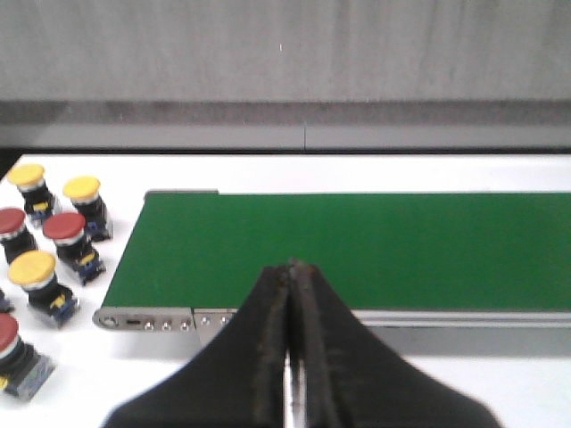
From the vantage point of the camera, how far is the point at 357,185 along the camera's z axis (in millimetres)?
580

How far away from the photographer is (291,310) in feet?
0.35

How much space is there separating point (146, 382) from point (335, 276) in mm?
187

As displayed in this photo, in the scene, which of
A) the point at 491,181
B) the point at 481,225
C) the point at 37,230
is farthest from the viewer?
the point at 491,181

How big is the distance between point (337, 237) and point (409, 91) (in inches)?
11.08

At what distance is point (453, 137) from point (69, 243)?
0.50 metres

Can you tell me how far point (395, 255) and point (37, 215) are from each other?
0.41 m

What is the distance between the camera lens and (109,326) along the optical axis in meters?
0.36

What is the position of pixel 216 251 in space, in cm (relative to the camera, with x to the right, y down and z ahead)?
(-6.4, 5.2, 40.1)

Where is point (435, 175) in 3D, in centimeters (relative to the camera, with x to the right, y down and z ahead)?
(20.2, -2.6, 59.4)

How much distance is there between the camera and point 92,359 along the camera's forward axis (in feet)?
1.30

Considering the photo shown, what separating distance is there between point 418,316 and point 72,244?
326mm

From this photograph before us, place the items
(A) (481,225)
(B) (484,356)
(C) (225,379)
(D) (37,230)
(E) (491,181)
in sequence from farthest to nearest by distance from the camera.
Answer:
(E) (491,181)
(D) (37,230)
(A) (481,225)
(B) (484,356)
(C) (225,379)

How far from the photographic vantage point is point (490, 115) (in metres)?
0.58

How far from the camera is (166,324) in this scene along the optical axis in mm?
353

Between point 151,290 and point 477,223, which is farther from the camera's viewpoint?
point 477,223

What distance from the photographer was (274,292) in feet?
0.34

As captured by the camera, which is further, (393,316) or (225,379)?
(393,316)

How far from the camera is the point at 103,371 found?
389 mm

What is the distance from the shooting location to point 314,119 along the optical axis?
1.954ft

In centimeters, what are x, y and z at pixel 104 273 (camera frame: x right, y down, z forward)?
(-19.5, 8.5, 47.4)

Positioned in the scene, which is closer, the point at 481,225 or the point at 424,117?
the point at 481,225

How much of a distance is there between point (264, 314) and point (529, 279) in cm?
34.9
